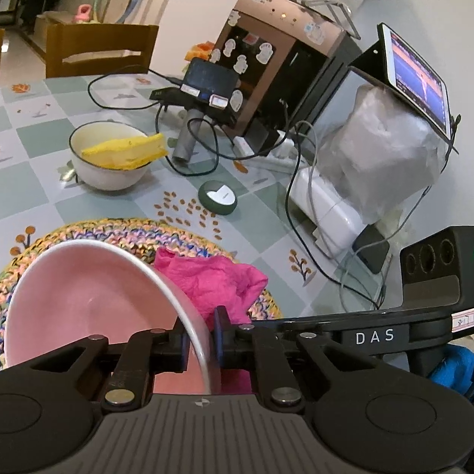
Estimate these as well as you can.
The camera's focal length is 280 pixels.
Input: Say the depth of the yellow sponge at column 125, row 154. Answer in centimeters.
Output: 29.4 centimeters, roughly.
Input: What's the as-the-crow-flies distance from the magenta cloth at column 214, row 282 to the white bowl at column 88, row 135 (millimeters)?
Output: Just about 294 millimeters.
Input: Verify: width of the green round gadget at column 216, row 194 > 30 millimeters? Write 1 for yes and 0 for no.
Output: 1
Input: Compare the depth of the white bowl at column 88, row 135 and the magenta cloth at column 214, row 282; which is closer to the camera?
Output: Pretty sure it's the magenta cloth.
